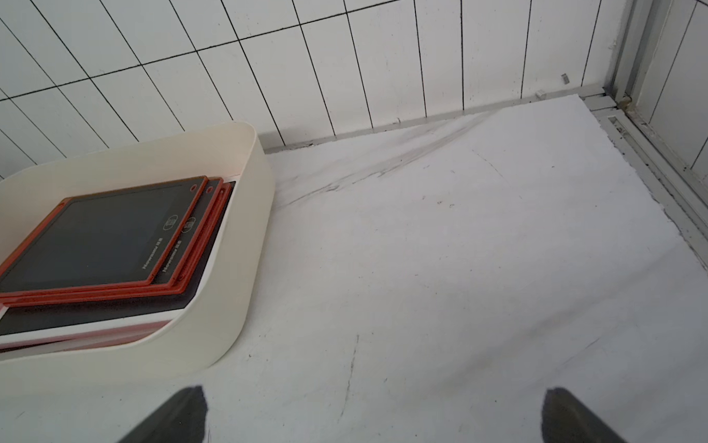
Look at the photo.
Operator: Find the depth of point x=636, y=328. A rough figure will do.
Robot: 23 centimeters.
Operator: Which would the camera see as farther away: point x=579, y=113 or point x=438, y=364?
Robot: Point x=579, y=113.
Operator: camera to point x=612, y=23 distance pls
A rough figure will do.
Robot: 38 centimeters.
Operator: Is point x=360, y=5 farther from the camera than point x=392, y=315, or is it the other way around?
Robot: Point x=360, y=5.
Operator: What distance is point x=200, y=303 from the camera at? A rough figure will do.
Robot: 25 centimeters.
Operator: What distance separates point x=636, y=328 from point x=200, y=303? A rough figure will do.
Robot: 30 centimeters.
